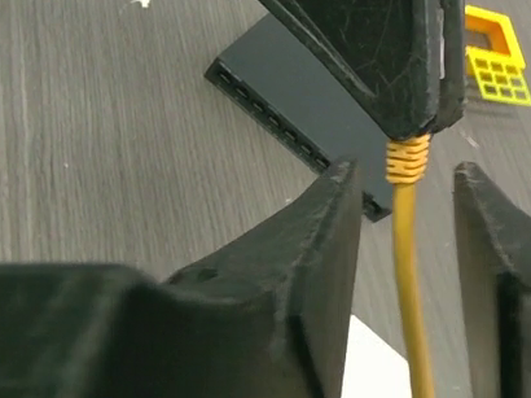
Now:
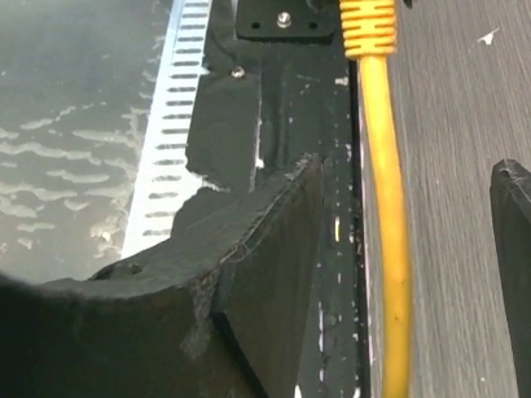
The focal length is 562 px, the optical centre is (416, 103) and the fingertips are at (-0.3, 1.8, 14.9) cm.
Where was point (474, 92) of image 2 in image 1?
[122, 61]
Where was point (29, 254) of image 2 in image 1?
out of view
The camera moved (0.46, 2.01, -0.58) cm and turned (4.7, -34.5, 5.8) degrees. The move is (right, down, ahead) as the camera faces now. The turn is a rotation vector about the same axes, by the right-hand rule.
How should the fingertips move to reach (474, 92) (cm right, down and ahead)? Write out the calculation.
In image 1: (122, 61)
Lens distortion: small
With the camera's turn undone = (122, 61) rotated by (-4.7, 34.5, -5.8) degrees = (484, 121)
Parallax in y = 121 - 92 = 29 px
Pixels from centre = 121 - 103 = 18 px
Depth = (focal length * move down - pixels from centre * move ahead) / parallax = (562 * 2.01 - 18 * (-0.58)) / 29 = (1129.62 - (-10.44)) / 29 = 1140.06 / 29 = 39.3 cm
Right of the camera = (x - centre x) * depth / focal length = (474 - 416) * 39.3 / 562 = 4.1 cm
Down from the camera = (y - centre y) * depth / focal length = (92 - 103) * 39.3 / 562 = -0.8 cm
Offset = (right, down, depth) - fingertips = (4.1, -0.8, 39.3) - (-0.3, 1.8, 14.9) = (4.4, -2.6, 24.4) cm
Is that point where the fingertips would close? no
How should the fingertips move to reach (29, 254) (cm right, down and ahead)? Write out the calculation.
In image 1: out of view, so can't triangulate
Estimated depth ~ 29.9 cm
Right of the camera ~ -20.9 cm
Down from the camera ~ 8.2 cm
Offset = (right, down, depth) - fingertips = (-20.9, 8.2, 29.9) - (-0.3, 1.8, 14.9) = (-20.6, 6.4, 15.0) cm
Is that point where the fingertips would close? no
